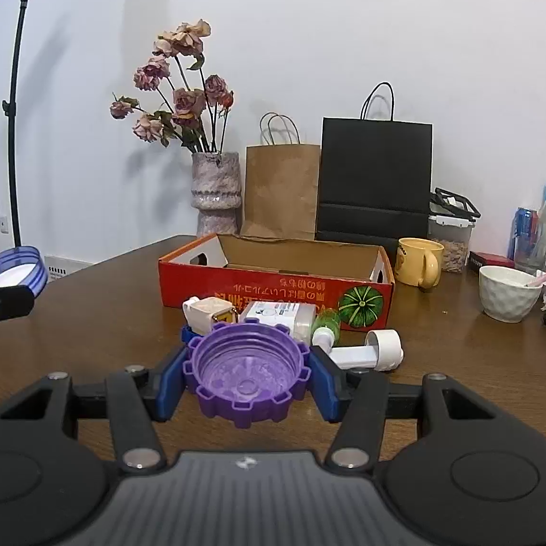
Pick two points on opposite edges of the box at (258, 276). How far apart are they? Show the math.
Physical size ~ 32.0 cm
Edge pixels: (158, 266), (392, 291)
Size in pixels = sqrt((392 - 158)**2 + (291 - 266)**2) = 235 px
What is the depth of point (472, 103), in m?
0.66
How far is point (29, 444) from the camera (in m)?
0.05
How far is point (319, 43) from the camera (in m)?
0.77
